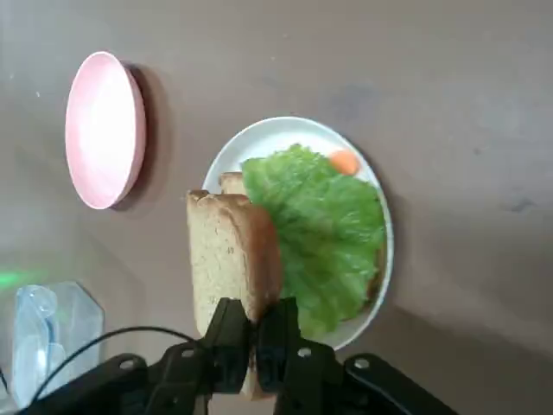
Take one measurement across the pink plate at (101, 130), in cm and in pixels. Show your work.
True size ≈ 19.2 cm
Edges: (105, 52), (105, 208)
Apparent size = 208 − 52 = 156 px
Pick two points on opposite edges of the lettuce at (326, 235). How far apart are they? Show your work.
True size ≈ 12.0 cm
Edges: (295, 144), (355, 317)
Apparent size = √((355 − 295)² + (317 − 144)²) = 183 px
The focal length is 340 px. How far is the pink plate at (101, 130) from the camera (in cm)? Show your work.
Depth = focal length × true size ÷ apparent size = 340 × 19.2 ÷ 156 = 41.8 cm
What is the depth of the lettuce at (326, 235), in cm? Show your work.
Depth = focal length × true size ÷ apparent size = 340 × 12.0 ÷ 183 = 22.3 cm
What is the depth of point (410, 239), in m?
0.216
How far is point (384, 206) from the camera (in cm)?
20.8
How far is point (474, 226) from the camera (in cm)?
19.3
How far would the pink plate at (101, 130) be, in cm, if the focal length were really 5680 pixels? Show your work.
Depth = focal length × true size ÷ apparent size = 5680 × 19.2 ÷ 156 = 699.1 cm
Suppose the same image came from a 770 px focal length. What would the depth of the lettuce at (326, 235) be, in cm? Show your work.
Depth = focal length × true size ÷ apparent size = 770 × 12.0 ÷ 183 = 50.5 cm
